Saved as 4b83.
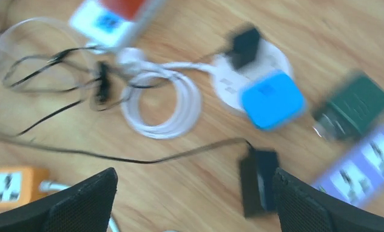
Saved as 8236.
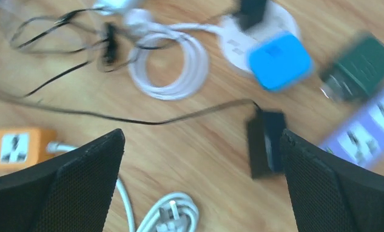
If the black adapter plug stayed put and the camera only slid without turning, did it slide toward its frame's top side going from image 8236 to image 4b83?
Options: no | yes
yes

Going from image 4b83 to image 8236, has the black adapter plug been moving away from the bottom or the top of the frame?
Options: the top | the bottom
the bottom

